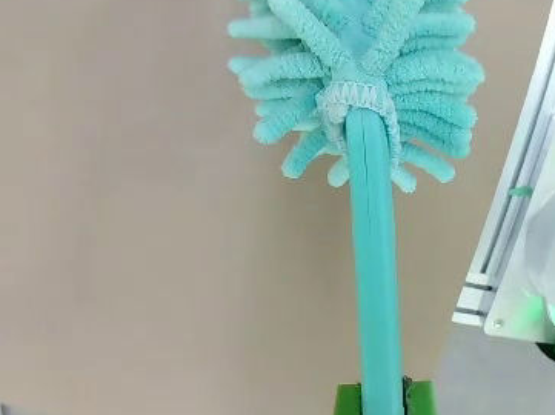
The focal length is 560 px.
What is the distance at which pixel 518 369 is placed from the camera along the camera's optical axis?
133.3 cm

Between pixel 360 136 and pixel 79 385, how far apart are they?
363mm

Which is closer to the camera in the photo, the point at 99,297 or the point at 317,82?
the point at 317,82

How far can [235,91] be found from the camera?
1.104ft

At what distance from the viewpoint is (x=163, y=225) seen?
0.365m

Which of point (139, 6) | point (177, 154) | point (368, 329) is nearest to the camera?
point (368, 329)

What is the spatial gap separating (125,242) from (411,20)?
0.279 metres

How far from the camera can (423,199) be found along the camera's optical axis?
0.355m

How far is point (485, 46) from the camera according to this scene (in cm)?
32.1

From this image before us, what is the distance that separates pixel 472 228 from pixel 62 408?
0.350 metres

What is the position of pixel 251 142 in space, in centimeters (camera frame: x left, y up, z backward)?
(1.7, 4.1, -34.6)

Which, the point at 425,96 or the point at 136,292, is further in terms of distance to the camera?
the point at 136,292

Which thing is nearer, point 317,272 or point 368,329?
point 368,329

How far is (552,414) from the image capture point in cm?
137.7

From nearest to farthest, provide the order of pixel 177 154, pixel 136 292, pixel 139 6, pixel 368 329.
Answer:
pixel 368 329, pixel 139 6, pixel 177 154, pixel 136 292

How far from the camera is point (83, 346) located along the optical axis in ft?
1.302

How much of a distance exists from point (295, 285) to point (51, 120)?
198 millimetres

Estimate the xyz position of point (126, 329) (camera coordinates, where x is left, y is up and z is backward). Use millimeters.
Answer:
(111, -87, -391)

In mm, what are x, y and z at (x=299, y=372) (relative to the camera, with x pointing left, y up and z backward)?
(-15, -121, -399)

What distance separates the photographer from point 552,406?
1368 millimetres

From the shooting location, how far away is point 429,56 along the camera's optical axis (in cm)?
14.1

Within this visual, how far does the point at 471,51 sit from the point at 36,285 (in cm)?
33.8

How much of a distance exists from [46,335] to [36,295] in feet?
0.111
